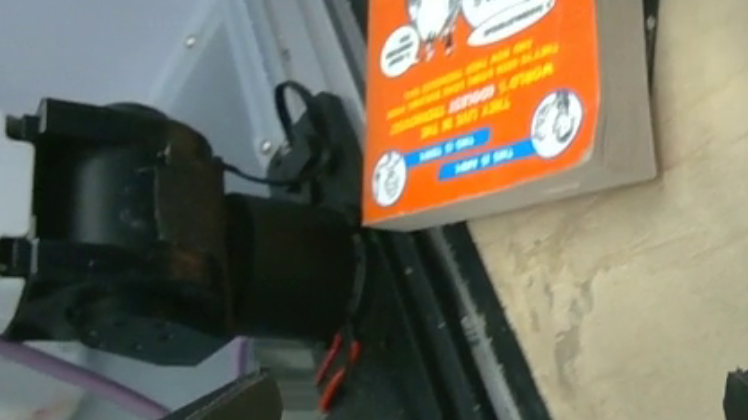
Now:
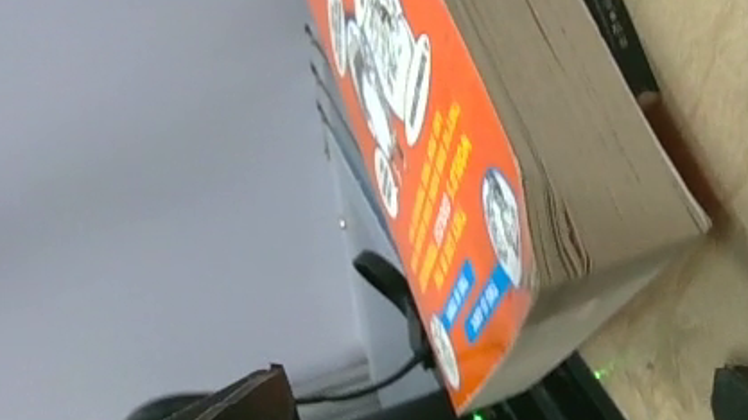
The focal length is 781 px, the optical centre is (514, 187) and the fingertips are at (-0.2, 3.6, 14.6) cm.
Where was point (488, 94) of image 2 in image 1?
[597, 54]
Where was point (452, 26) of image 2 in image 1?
[591, 8]
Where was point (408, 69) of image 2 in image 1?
[512, 4]
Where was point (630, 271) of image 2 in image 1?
[609, 179]
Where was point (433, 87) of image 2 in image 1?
[536, 26]
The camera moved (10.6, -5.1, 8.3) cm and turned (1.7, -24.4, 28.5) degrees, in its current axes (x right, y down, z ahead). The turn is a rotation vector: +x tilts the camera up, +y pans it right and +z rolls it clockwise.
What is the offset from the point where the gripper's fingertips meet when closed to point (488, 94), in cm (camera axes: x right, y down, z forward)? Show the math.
Same point in image 1: (597, 54)
Lens distortion: small
With the camera's turn undone = (597, 54) rotated by (-1.7, 24.4, -28.5) degrees = (872, -53)
Shift in x = 872 - 488 = 384 px
Pixels from centre = 872 - 514 = 358 px
Depth = (focal length * move right - pixels from centre * move ahead) / shift = (781 * 10.6 - 358 * 8.3) / 384 = (8278.6 - 2971.4) / 384 = 5307.2 / 384 = 13.8 cm
Right of the camera = (x - centre x) * depth / focal length = (488 - 514) * 13.8 / 781 = -0.5 cm
Down from the camera = (y - centre y) * depth / focal length = (94 - 187) * 13.8 / 781 = -1.6 cm
Offset = (right, down, depth) - fingertips = (-0.5, -1.6, 13.8) - (-0.2, 3.6, 14.6) = (-0.3, -5.2, -0.8) cm
Would closing now pinch that exact spot? no
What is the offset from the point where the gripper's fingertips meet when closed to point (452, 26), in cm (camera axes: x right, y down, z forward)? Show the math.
Same point in image 1: (591, 8)
Lens distortion: small
With the camera's turn undone = (591, 8) rotated by (-1.7, 24.4, -28.5) degrees = (840, -92)
Shift in x = 840 - 452 = 388 px
Pixels from centre = 840 - 514 = 326 px
Depth = (focal length * move right - pixels from centre * move ahead) / shift = (781 * 10.6 - 326 * 8.3) / 388 = (8278.6 - 2705.8) / 388 = 5572.8 / 388 = 14.4 cm
Right of the camera = (x - centre x) * depth / focal length = (452 - 514) * 14.4 / 781 = -1.1 cm
Down from the camera = (y - centre y) * depth / focal length = (26 - 187) * 14.4 / 781 = -3.0 cm
Offset = (right, down, depth) - fingertips = (-1.1, -3.0, 14.4) - (-0.2, 3.6, 14.6) = (-0.9, -6.6, -0.2) cm
Would closing now pinch that exact spot? no
